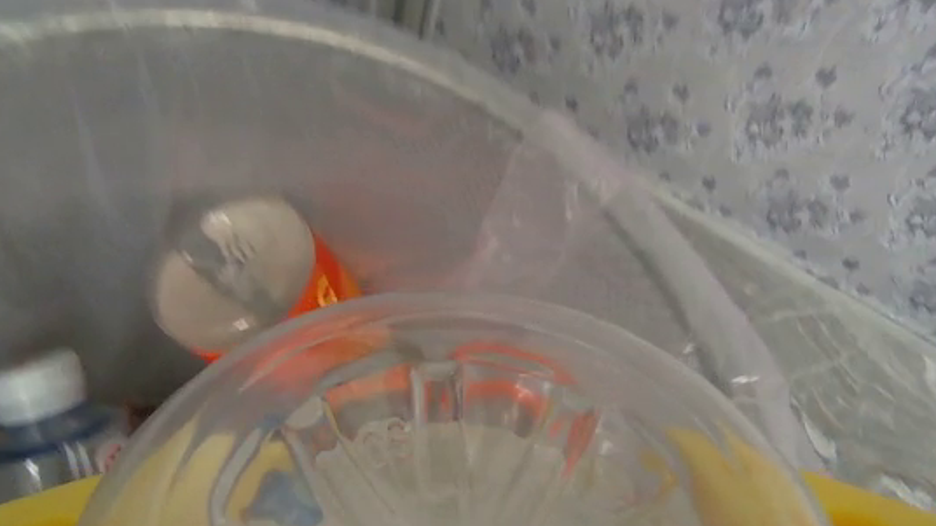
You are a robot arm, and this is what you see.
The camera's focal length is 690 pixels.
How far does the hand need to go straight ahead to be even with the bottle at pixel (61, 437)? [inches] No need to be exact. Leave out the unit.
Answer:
5
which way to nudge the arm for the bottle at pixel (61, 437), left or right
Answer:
left
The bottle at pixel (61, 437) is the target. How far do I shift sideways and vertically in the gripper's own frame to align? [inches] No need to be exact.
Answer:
left by 6 / down by 4
